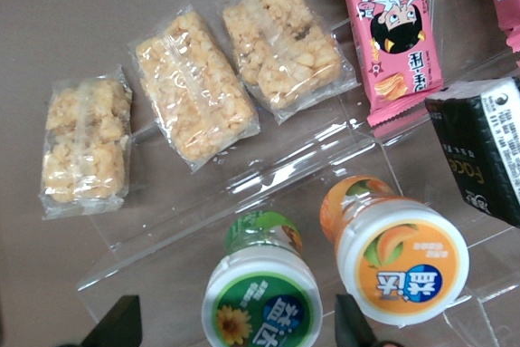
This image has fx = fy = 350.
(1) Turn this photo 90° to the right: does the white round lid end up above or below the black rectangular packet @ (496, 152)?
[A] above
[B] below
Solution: [A] above
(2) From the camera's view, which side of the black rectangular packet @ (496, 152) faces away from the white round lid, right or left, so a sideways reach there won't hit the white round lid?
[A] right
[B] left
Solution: [A] right
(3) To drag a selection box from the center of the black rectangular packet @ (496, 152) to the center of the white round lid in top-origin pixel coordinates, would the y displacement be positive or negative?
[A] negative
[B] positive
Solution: [B] positive
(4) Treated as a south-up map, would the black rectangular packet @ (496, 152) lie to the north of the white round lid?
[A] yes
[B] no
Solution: [B] no
